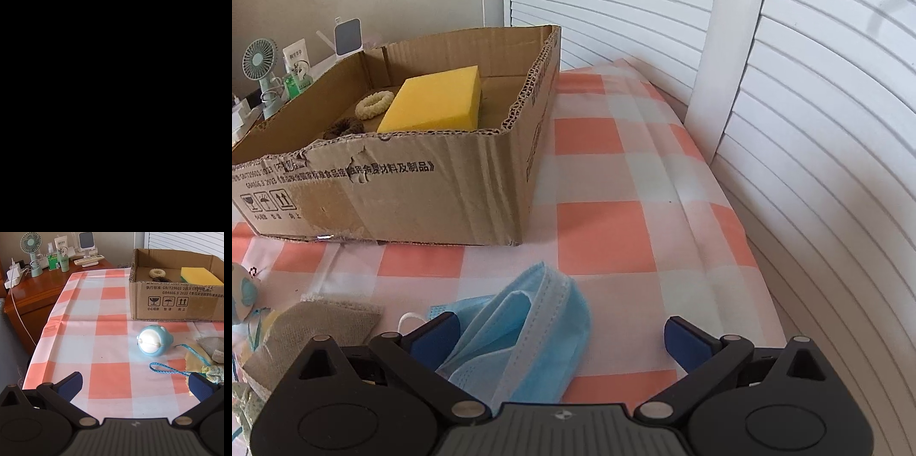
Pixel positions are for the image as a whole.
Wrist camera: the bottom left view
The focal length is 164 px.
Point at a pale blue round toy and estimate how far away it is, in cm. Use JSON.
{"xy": [153, 340], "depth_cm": 21.3}
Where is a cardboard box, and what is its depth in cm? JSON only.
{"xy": [192, 305], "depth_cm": 27.2}
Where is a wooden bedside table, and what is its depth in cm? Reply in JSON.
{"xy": [50, 284], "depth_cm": 53.1}
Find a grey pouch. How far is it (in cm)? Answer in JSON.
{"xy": [222, 349], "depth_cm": 20.3}
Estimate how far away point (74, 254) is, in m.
0.69
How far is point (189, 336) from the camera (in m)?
0.27
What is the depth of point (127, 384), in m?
0.21
